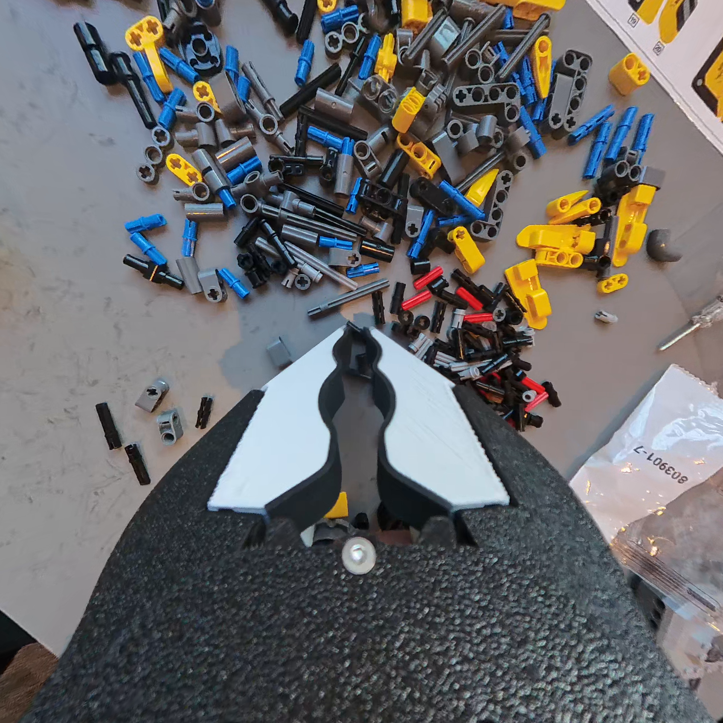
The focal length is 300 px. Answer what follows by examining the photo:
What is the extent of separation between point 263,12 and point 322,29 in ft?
0.080

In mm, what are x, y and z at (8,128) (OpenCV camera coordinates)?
(-143, -95, 123)

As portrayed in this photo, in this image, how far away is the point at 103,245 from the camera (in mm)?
136

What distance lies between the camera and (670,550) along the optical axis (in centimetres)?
18.8

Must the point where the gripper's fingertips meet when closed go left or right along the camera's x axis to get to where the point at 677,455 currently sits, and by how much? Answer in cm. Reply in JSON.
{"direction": "right", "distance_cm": 17.7}

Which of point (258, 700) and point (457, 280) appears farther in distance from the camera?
point (457, 280)

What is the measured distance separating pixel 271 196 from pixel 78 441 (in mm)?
154

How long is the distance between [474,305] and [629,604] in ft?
0.427

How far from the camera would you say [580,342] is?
175 mm

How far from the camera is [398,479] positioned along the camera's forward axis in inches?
2.72

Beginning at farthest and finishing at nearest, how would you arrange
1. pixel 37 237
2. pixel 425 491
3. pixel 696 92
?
pixel 696 92 → pixel 37 237 → pixel 425 491

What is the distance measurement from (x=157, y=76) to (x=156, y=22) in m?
0.021

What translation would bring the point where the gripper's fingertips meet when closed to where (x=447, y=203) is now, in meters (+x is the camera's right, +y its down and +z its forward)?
(0.041, -0.061, -0.009)

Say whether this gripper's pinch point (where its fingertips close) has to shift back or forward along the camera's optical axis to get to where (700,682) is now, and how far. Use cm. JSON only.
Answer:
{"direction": "forward", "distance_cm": 9.0}

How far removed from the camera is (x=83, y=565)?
0.166 m

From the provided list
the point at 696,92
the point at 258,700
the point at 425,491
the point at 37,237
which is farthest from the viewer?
the point at 696,92

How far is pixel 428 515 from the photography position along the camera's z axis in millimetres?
67

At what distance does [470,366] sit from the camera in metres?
0.160

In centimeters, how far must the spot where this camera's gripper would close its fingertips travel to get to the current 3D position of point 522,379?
9.4

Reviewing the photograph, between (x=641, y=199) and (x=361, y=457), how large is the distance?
19.8 centimetres

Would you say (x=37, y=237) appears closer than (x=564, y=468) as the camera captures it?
Yes

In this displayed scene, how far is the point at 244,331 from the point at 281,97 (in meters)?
0.105

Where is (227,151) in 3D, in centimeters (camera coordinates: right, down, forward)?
(-5.6, -8.8, 12.7)

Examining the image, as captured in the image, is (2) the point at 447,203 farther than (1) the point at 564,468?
No

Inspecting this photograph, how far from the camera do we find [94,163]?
129mm

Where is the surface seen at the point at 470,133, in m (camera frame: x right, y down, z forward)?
(0.047, -0.098, 0.130)

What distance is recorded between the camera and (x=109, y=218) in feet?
0.440
